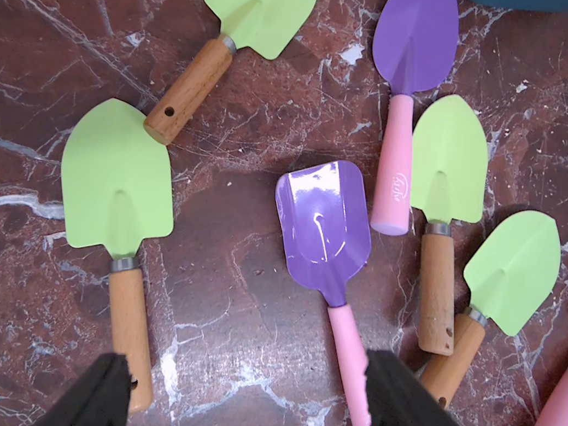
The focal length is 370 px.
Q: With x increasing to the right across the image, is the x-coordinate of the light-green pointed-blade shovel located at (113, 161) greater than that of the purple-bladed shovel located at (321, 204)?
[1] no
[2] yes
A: 1
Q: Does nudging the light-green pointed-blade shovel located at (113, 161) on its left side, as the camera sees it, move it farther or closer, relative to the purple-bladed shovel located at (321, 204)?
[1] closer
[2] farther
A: 1
